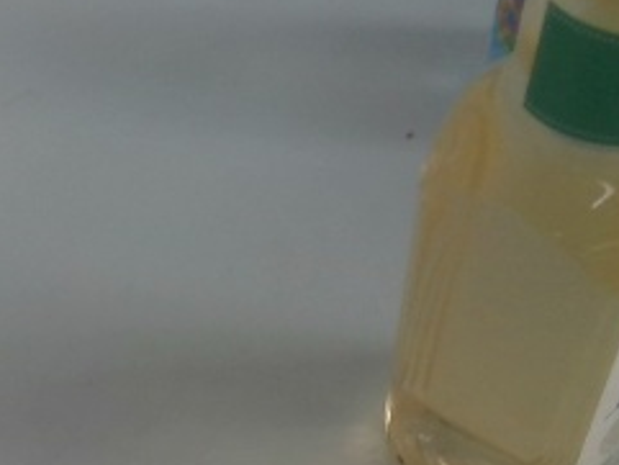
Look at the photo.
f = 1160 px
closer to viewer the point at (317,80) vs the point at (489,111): point at (489,111)
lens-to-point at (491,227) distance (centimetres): 26.8
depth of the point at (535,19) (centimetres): 23.4
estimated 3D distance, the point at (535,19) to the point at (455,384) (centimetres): 11.9
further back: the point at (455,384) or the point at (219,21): point at (219,21)
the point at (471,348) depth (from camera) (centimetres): 30.4
